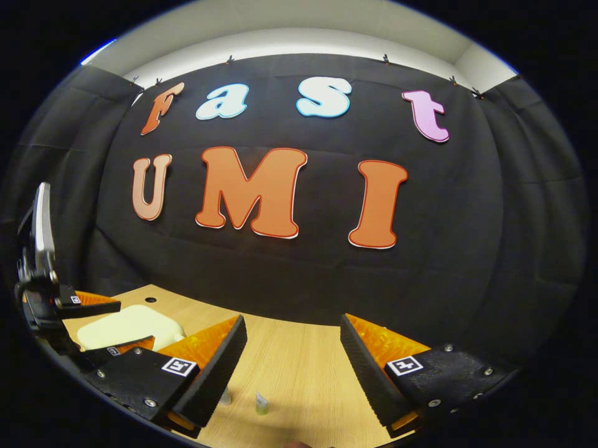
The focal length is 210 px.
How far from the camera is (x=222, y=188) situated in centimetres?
58.5

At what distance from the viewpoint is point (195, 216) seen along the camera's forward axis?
0.62m

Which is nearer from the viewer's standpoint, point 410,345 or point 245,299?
point 410,345

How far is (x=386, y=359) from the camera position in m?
0.07

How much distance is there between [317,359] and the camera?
46.3cm

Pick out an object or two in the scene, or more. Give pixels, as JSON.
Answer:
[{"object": "small tube", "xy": [261, 404]}]

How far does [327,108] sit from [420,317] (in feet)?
2.71

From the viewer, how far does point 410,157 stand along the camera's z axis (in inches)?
20.00

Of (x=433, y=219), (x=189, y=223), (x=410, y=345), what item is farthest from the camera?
(x=189, y=223)

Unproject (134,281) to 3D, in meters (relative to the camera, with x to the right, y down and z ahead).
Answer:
(-0.812, 0.301, 0.735)

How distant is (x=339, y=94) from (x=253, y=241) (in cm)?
59.7

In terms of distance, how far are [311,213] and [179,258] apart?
0.51 m

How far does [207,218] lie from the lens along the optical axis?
60.7 cm

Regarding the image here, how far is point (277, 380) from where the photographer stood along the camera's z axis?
0.36m

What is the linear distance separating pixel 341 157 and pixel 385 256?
335mm

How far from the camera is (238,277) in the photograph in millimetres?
623

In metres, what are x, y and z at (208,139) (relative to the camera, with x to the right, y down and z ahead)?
(-0.295, -0.330, 0.590)

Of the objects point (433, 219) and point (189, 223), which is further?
point (189, 223)
